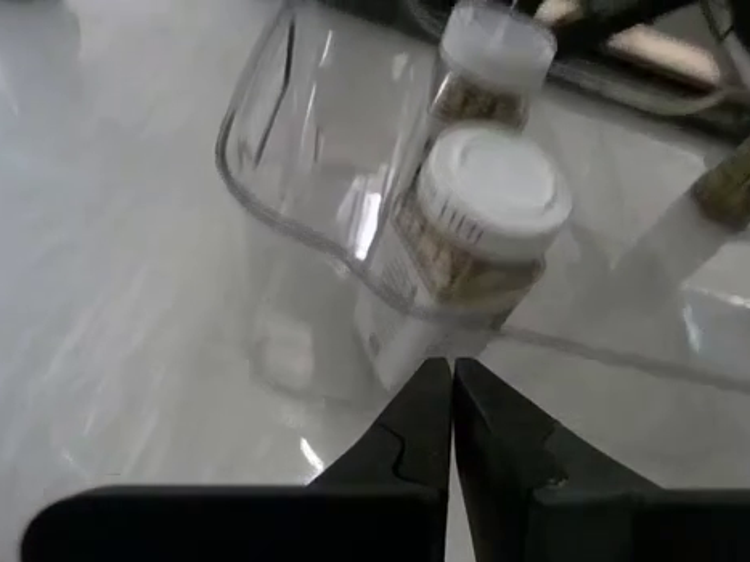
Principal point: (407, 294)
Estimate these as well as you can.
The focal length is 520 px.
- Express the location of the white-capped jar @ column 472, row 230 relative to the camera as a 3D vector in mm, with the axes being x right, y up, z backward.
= (18, 17, -141)
